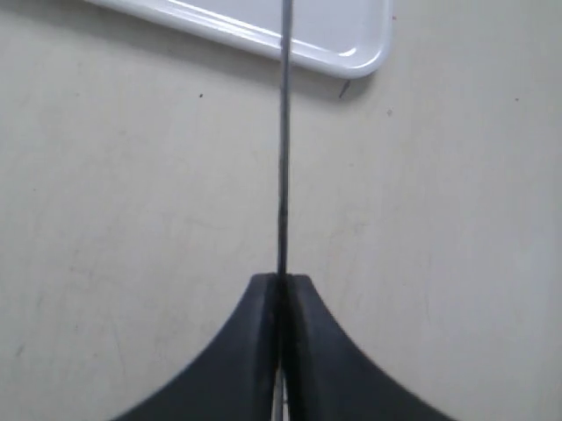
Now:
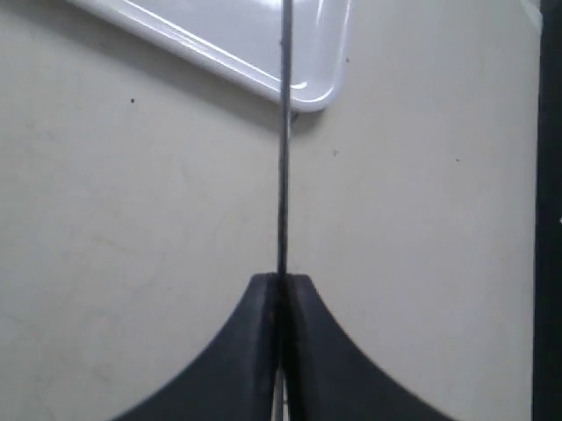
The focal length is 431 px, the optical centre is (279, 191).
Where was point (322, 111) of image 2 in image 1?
[373, 74]
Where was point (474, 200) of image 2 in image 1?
[541, 140]
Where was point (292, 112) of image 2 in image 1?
[344, 80]
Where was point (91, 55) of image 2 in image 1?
[158, 60]
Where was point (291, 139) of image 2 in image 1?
[345, 106]
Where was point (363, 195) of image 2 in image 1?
[423, 150]
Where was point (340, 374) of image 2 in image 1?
on the gripper
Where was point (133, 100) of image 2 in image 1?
[201, 95]
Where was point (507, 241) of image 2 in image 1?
out of view
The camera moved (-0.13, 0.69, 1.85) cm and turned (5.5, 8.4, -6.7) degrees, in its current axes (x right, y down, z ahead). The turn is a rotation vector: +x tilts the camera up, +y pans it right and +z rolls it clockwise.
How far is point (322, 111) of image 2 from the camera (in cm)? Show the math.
Match in image 1: (373, 74)
Lens distortion: small
Without the rotation = (373, 74) rotated by (-5.5, -8.4, 6.7) degrees = (317, 127)
Parallax in y = 127 - 111 = 16 px
Pixels from centre = 127 - 191 = -64 px
Depth = (focal length * move down - pixels from centre * move ahead) / parallax = (431 * 0.69 - (-64) * 1.85) / 16 = (297.39 - (-118.4)) / 16 = 415.79 / 16 = 26.0 cm
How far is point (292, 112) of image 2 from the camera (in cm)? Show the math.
Match in image 1: (344, 80)
Lens distortion: small
Without the rotation = (344, 80) rotated by (-5.5, -8.4, 6.7) degrees = (289, 129)
Parallax in y = 129 - 112 = 17 px
Pixels from centre = 129 - 191 = -62 px
Depth = (focal length * move down - pixels from centre * move ahead) / parallax = (431 * 0.69 - (-62) * 1.85) / 17 = (297.39 - (-114.7)) / 17 = 412.09 / 17 = 24.2 cm
